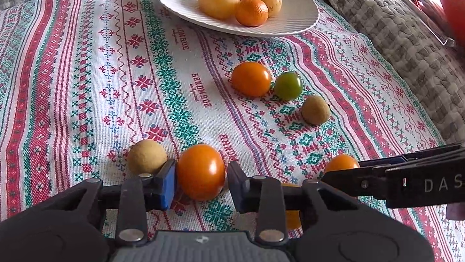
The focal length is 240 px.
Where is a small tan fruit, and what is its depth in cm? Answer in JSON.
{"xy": [147, 155], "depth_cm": 14.6}
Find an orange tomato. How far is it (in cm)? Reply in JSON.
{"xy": [201, 166], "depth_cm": 14.1}
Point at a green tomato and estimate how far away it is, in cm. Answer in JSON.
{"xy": [288, 87], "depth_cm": 20.3}
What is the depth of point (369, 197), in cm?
15.3
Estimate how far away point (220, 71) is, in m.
0.23
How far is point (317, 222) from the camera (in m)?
0.06
